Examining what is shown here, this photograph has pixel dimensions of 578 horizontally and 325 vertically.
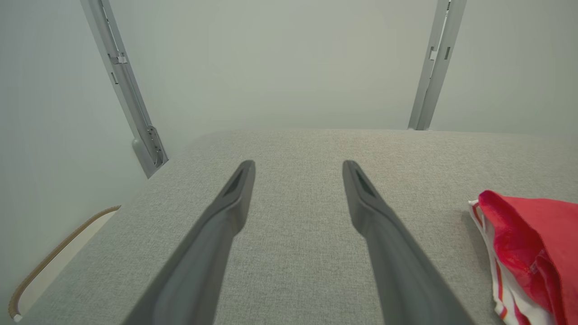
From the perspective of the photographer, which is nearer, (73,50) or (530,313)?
(530,313)

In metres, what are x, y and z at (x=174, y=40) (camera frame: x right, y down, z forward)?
(-0.371, -0.371, 0.694)

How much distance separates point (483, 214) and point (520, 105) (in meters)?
0.749

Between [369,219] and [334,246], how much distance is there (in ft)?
0.563

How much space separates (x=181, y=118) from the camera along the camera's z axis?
0.844 meters

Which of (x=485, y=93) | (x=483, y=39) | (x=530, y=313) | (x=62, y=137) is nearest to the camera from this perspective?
(x=530, y=313)

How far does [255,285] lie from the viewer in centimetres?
20.8

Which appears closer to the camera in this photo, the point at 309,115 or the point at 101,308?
the point at 101,308

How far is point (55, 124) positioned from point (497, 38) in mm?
1164

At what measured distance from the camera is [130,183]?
733mm

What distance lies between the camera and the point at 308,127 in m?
0.810

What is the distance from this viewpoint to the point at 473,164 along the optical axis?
0.339 metres

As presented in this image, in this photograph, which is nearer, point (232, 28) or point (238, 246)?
point (238, 246)

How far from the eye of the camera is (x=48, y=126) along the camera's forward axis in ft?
1.523

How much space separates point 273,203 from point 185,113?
0.695 m

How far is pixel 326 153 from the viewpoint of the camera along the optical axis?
387 millimetres

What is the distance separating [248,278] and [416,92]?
29.07 inches

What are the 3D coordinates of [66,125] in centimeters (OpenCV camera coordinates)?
(-54.1, -7.3, 50.7)

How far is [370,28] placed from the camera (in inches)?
24.60

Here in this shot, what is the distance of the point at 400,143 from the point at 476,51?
48.9 centimetres

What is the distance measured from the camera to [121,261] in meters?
0.237

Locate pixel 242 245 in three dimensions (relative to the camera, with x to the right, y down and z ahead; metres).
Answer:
(-0.052, 0.099, 0.243)

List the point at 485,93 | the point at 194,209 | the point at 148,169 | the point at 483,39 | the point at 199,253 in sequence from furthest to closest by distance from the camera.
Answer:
the point at 148,169 > the point at 485,93 > the point at 483,39 > the point at 194,209 > the point at 199,253
